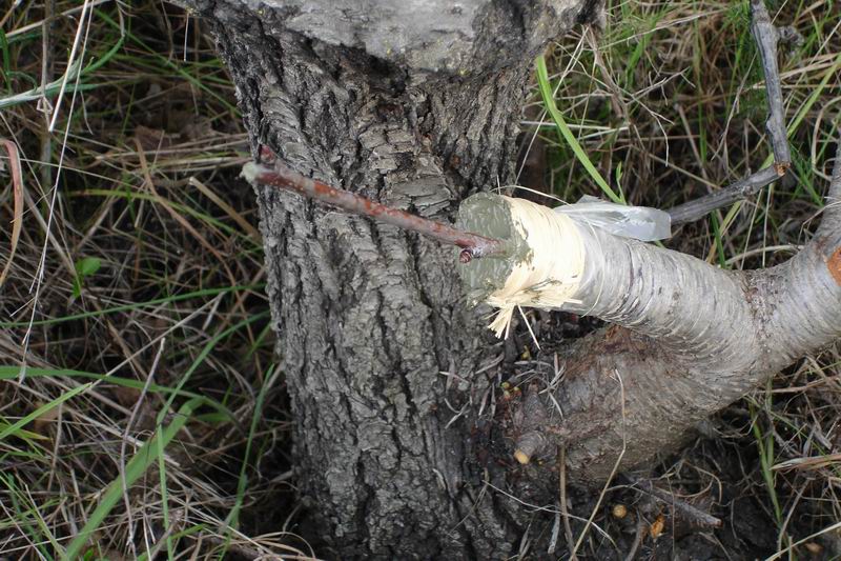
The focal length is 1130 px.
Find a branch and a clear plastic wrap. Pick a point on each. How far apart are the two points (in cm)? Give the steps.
Branch: pixel (370, 208), depth ≈ 34.7 cm
Clear plastic wrap: pixel (620, 218), depth ≈ 47.7 cm
Difference in the image plane ≈ 10.0 cm
Depth difference = 47.7 − 34.7 = 13.0 cm
Total distance = √(difference in the image plane² + depth difference²) = √(10.0² + 13.0²) = 16.4 cm
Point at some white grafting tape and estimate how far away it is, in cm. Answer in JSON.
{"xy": [540, 263], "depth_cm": 41.2}
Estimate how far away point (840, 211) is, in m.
0.47
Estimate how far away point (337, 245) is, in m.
0.49
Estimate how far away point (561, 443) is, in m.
0.54
